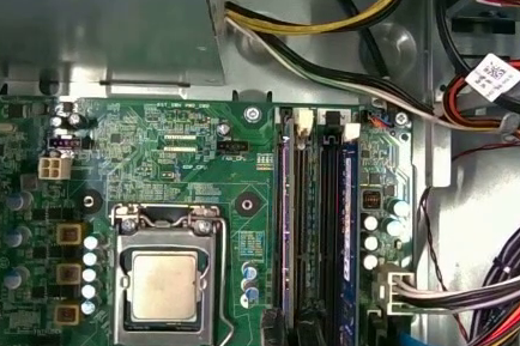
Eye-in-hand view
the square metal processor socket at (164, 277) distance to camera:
8.6 in
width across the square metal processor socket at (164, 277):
1.2 in
